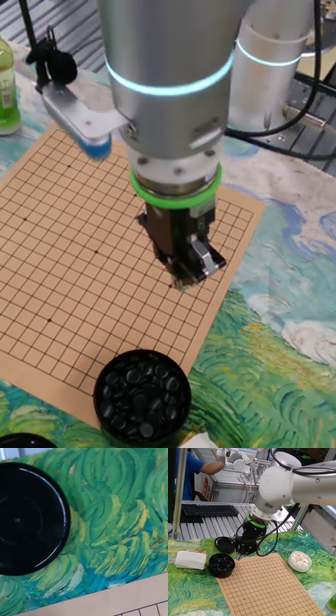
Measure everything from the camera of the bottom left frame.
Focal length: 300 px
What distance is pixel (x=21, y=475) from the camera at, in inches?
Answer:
14
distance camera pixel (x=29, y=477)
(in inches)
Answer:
14
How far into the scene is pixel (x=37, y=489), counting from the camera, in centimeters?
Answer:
37
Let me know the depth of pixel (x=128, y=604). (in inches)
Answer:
14
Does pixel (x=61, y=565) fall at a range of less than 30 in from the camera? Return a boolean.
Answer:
true
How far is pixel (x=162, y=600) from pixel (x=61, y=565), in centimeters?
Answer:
13
